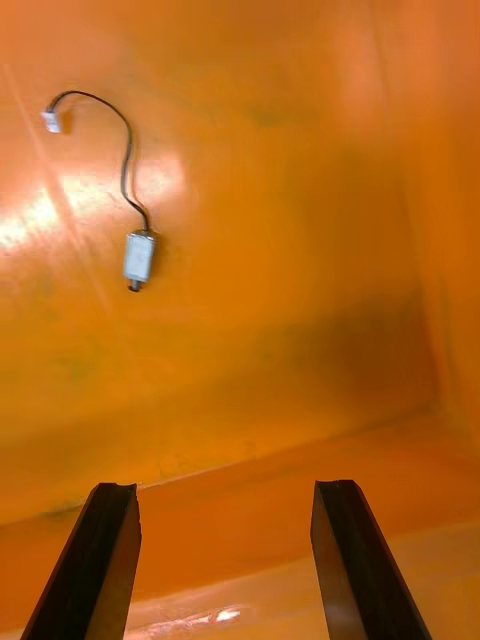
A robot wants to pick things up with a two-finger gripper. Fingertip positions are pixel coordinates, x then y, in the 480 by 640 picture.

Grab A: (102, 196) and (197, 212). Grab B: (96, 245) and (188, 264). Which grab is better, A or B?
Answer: B

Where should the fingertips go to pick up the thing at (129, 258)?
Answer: [[106, 256], [178, 267]]

